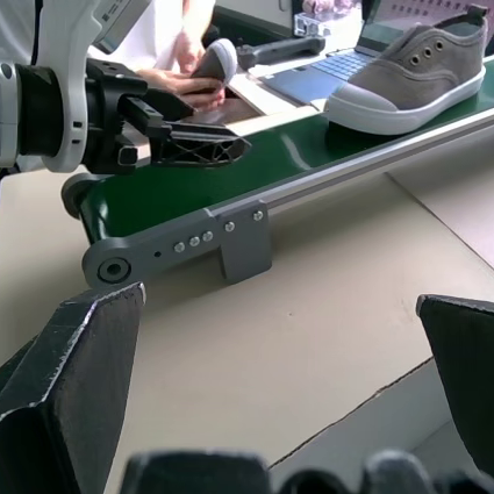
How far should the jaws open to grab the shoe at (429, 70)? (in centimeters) 7.1 cm.
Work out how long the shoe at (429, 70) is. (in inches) 5.6 in.
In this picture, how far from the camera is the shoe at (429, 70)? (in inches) 14.5 in.
